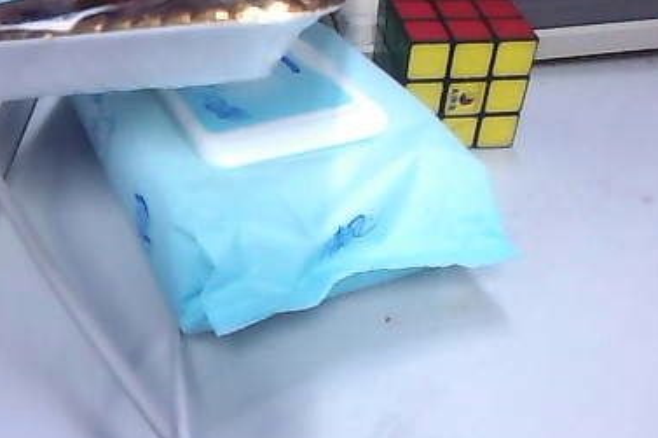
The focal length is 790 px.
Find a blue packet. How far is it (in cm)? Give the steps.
Location: (299, 194)
Edges: (136, 229), (447, 126)
Size in pixels = √((447 - 136)² + (229 - 126)²) = 328 px
Actual size ≈ 11.4 cm
Depth = focal length · actual size / size in pixels = 790 · 11.4 / 328 = 27.5 cm
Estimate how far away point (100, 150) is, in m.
0.30
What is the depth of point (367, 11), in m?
0.39
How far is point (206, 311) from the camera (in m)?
0.24
